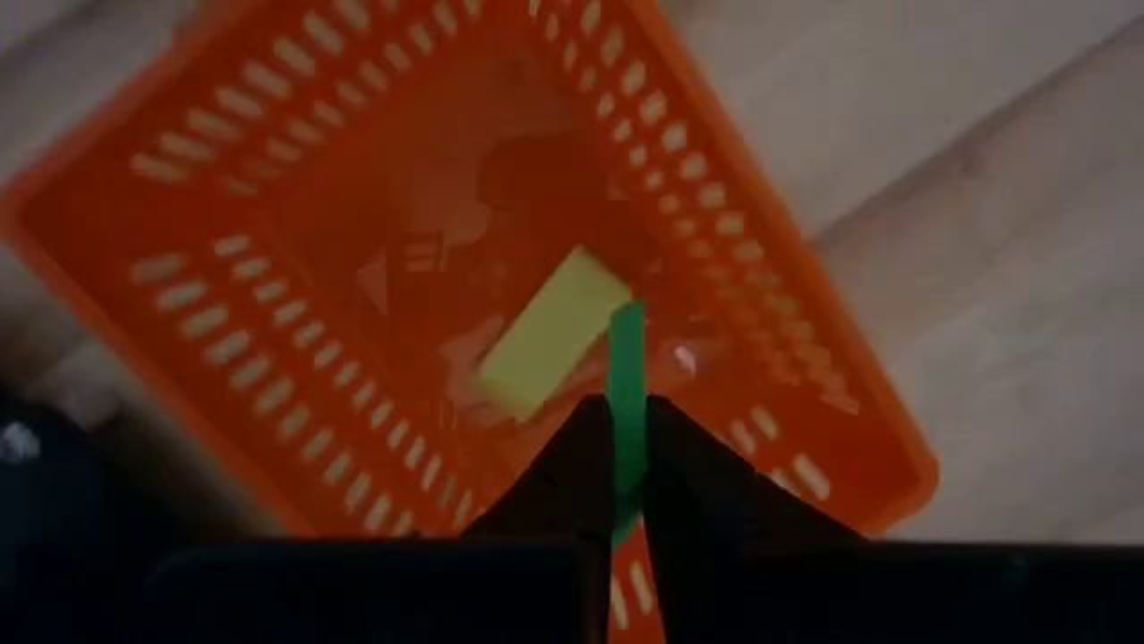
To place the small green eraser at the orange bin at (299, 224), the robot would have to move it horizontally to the left in the image.
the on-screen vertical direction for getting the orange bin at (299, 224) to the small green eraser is down
